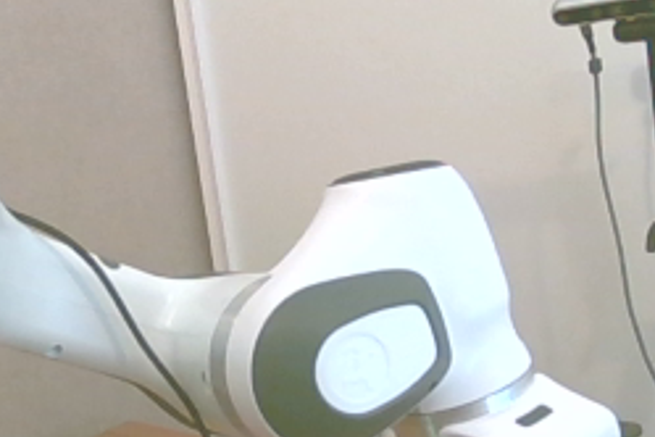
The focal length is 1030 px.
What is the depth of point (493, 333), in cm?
55.1
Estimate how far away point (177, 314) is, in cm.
58.4
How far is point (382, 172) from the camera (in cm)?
53.7
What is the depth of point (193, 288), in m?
0.59
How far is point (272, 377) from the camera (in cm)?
48.9
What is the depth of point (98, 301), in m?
0.56
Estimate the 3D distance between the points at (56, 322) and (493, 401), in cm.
23.6
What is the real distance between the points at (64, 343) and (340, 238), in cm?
15.9
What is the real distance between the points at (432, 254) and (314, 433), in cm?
11.3
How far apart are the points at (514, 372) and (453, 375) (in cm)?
3.6
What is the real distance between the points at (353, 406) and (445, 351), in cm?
6.0
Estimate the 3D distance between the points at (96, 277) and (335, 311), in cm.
14.5
